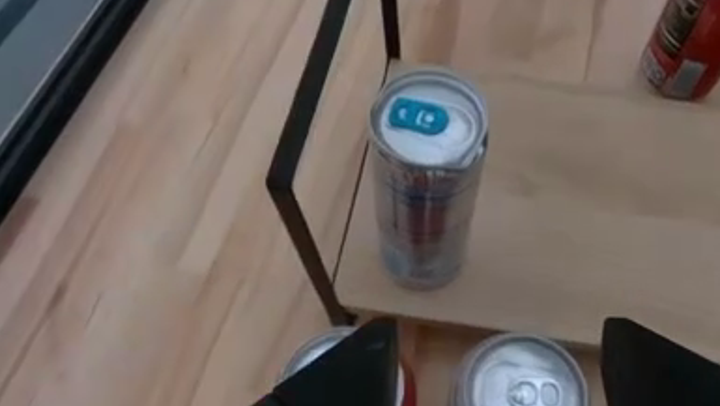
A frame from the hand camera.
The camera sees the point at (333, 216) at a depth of 447 millimeters.
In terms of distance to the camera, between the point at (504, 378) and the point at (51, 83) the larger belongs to the point at (51, 83).
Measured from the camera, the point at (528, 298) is 356 millimeters away.
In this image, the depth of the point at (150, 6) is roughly 573 millimeters.
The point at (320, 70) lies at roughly 277 millimeters from the camera.
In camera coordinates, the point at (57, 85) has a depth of 511 millimeters.
